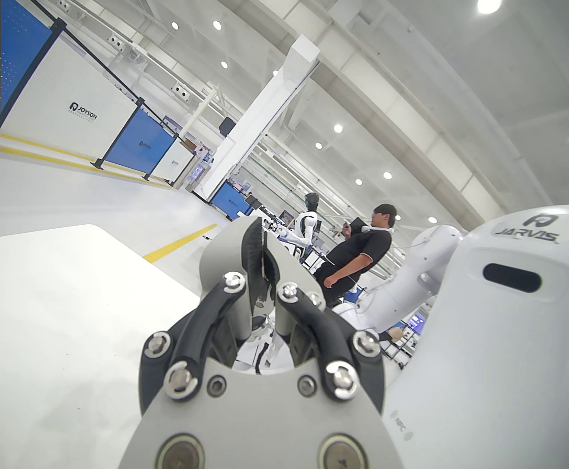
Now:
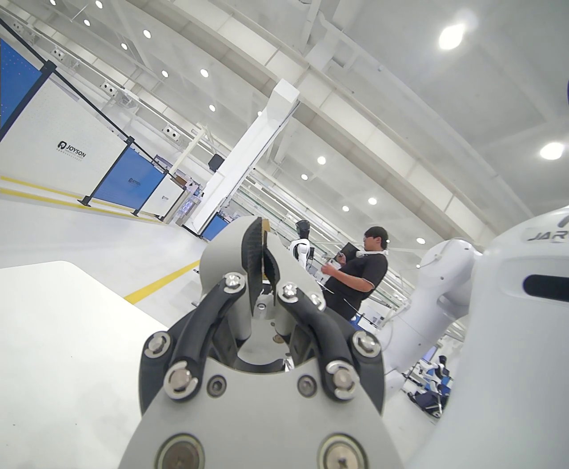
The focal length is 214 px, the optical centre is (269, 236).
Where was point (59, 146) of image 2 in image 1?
[71, 108]
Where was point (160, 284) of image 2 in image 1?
[172, 247]
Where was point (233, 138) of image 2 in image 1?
[246, 99]
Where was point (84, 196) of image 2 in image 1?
[97, 159]
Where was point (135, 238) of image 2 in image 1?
[147, 202]
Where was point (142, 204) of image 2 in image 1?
[152, 168]
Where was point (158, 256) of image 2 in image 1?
[169, 220]
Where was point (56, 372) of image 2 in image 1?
[94, 320]
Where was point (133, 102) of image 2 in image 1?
[141, 57]
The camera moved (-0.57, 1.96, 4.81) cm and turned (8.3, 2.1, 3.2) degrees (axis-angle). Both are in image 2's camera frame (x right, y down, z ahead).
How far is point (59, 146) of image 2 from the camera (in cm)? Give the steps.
Match in image 1: (71, 108)
Lens distortion: too large to triangulate
Estimated depth ~ 205.5 cm
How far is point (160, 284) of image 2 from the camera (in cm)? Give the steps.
Match in image 1: (172, 247)
Lens distortion: small
Without the rotation = (172, 247) rotated by (-8.3, -2.1, -3.2) degrees = (162, 285)
Parallax in x = 162 - 160 = 2 px, too small to triangulate
Estimated depth ~ 235.3 cm
